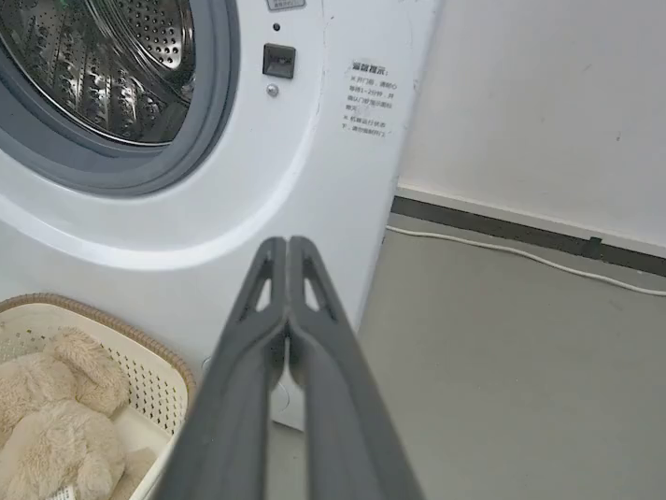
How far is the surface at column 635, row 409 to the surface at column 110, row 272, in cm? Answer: 74.3
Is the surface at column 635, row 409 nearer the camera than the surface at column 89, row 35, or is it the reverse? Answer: surface at column 89, row 35
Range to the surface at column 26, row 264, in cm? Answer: 51.3
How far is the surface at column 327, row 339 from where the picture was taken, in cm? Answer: 7.9
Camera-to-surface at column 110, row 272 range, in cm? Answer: 47.6
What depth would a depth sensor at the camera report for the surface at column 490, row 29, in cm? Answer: 73.9
